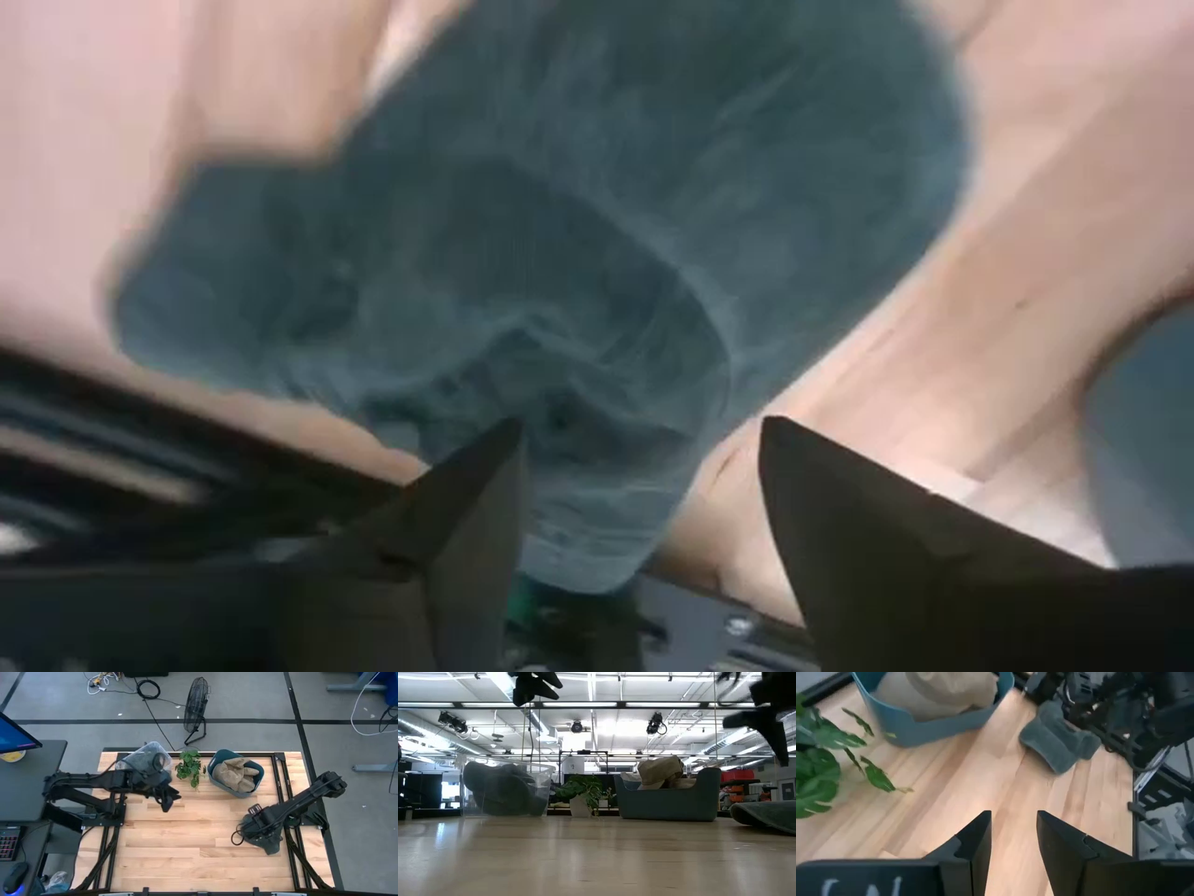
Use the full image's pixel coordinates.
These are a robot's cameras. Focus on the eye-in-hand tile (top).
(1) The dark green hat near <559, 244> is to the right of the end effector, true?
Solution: nope
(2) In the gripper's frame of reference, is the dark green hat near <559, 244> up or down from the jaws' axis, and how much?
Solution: up: 2.5 cm
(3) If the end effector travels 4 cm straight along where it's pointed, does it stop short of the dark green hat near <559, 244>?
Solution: yep
